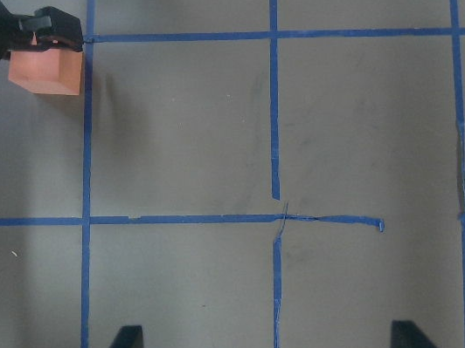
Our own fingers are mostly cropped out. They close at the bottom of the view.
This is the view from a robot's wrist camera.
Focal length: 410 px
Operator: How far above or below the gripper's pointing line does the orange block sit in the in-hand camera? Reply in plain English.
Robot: To bring the jaws onto the orange block vertically in the wrist view, the gripper should travel 15.9 cm up.
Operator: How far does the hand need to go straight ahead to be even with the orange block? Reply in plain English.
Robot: Depth-wise, along the approach, the orange block lies in front of the fingers by 32.8 cm.
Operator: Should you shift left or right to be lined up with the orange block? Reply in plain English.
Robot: Relative to the end effector, the orange block falls on the left.
